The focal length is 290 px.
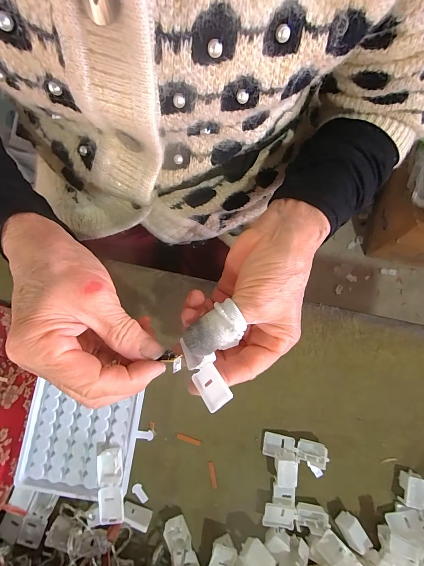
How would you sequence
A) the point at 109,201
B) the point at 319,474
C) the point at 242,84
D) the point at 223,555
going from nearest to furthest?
the point at 242,84, the point at 223,555, the point at 319,474, the point at 109,201

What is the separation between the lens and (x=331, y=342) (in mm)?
283

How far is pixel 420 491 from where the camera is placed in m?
0.254

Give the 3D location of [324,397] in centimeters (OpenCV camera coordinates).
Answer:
(10.8, 11.0, 27.6)

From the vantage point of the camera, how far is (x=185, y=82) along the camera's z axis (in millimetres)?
167

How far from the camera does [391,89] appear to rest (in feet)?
0.732

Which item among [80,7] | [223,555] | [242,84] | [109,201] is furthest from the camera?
[109,201]

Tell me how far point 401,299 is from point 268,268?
1.018m

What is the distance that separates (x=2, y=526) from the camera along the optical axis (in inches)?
9.91

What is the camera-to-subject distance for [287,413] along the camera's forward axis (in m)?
0.274

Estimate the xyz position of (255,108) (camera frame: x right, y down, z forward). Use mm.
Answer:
(29, -116, 192)

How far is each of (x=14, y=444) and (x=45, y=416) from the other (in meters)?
0.034

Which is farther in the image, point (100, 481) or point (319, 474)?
point (319, 474)

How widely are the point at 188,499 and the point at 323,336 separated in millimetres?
195

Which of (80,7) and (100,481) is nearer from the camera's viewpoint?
(80,7)

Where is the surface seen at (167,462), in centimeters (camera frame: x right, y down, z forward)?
(-4.1, 16.6, 26.7)

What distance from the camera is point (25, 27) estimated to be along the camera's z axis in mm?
148

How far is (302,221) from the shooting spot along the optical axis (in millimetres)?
212

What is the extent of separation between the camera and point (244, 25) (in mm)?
147

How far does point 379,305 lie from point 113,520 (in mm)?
1003

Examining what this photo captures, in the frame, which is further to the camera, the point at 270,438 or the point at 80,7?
the point at 270,438

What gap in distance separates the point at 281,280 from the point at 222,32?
0.140 metres

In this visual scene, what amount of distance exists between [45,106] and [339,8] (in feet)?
0.601
